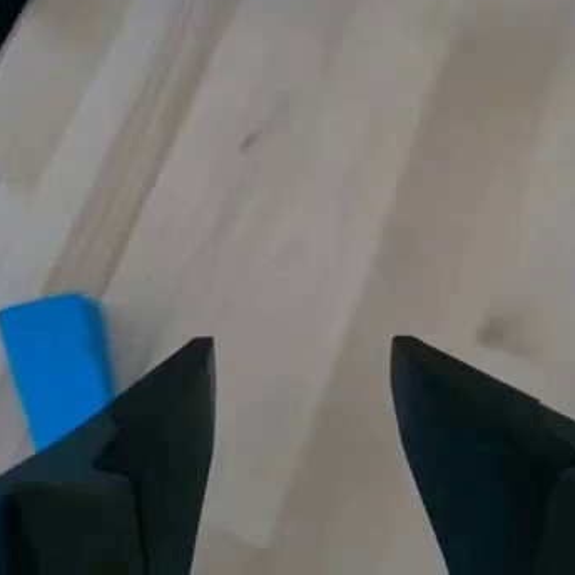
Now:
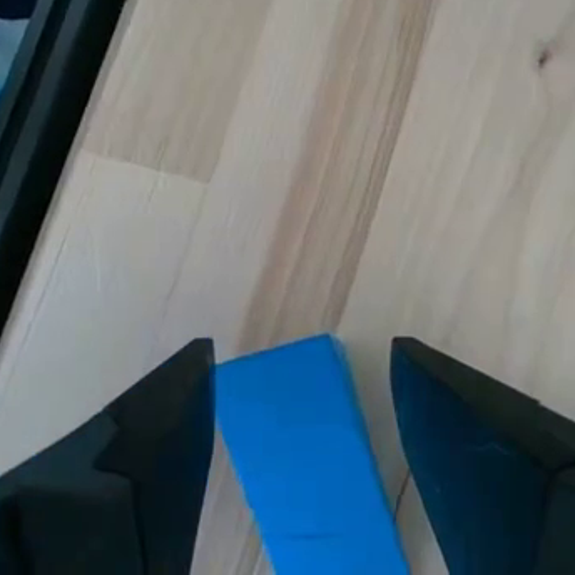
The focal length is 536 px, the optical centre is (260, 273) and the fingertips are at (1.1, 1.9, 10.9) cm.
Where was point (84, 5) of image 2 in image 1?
out of view
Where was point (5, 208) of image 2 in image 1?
out of view
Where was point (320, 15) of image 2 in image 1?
[119, 98]
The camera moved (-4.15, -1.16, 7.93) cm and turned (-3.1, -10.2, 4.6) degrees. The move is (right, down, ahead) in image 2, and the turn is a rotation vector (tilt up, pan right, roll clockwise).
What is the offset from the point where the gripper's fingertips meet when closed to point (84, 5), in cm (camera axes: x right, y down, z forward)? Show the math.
Same point in image 1: out of view, so can't triangulate
Depth ≈ 15.8 cm
Right of the camera ≈ -5.3 cm
Down from the camera ≈ -8.0 cm
Offset = (right, down, depth) - fingertips = (-5.3, -8.0, 15.8) - (1.1, 1.9, 10.9) = (-6.4, -9.9, 4.9) cm
Between the fingers? no
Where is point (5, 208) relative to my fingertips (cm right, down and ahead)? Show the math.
Same point in image 1: out of view, so can't triangulate
Depth ≈ 15.4 cm
Right of the camera = (x - centre x) × depth / focal length = (5 - 260) × 15.4 / 536 = -7.3 cm
Down from the camera = (y - centre y) × depth / focal length = (208 - 273) × 15.4 / 536 = -1.9 cm
Offset = (right, down, depth) - fingertips = (-7.3, -1.9, 15.4) - (1.1, 1.9, 10.9) = (-8.4, -3.8, 4.5) cm
Between the fingers? no
